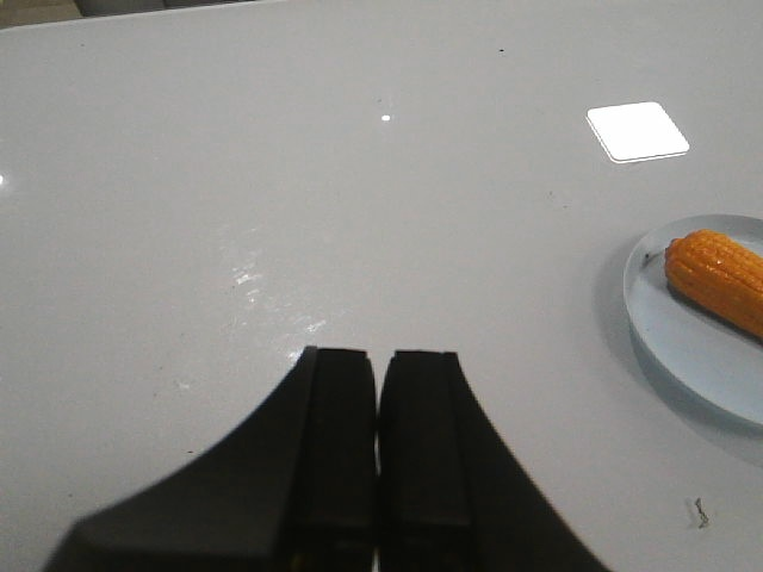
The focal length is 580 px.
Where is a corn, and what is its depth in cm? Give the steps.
Pixel: (711, 268)
Opposite edges: (705, 308), (742, 247)
Apparent size = √((742 - 705)² + (308 - 247)²) = 71 px
Physical size ≈ 5.0 cm
Distance from the camera = focal length × physical size / apparent size = 580 × 5.0 / 71 = 40.8 cm
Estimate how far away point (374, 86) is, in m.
0.634
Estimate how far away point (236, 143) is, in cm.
57.8
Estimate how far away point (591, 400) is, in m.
0.392
